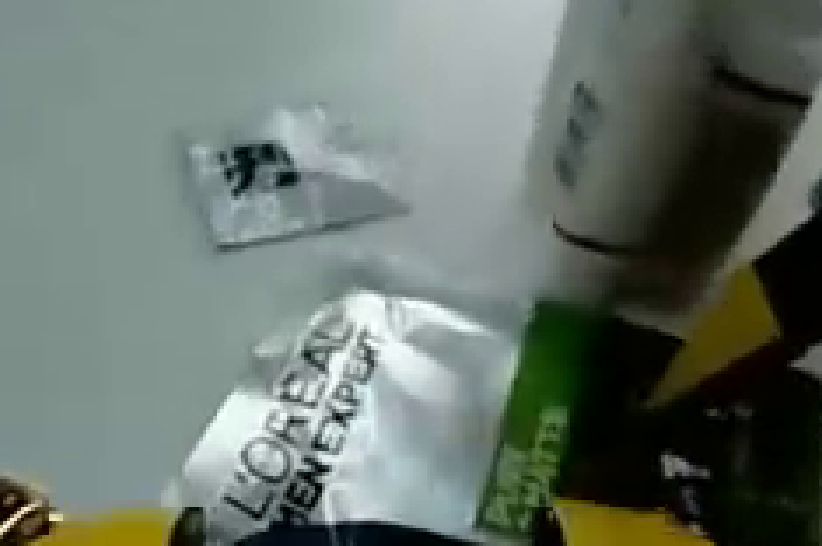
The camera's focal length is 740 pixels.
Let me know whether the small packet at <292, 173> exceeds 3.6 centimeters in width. yes
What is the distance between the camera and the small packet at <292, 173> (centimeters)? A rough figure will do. approximately 25 centimeters
